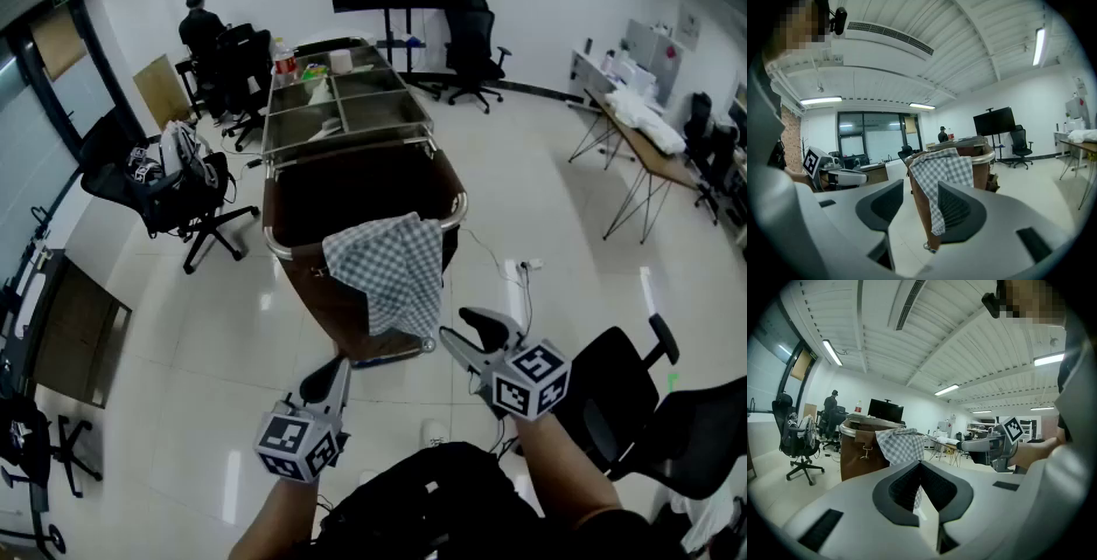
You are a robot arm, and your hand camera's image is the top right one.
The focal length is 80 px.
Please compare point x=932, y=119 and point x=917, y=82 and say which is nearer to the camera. point x=917, y=82
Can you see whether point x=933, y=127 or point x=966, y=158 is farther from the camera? point x=933, y=127
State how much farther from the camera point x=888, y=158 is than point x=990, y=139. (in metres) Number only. 0.84
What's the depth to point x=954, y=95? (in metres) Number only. 3.17
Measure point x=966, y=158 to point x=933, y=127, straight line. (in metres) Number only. 4.18
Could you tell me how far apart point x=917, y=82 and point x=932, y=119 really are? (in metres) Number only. 2.47
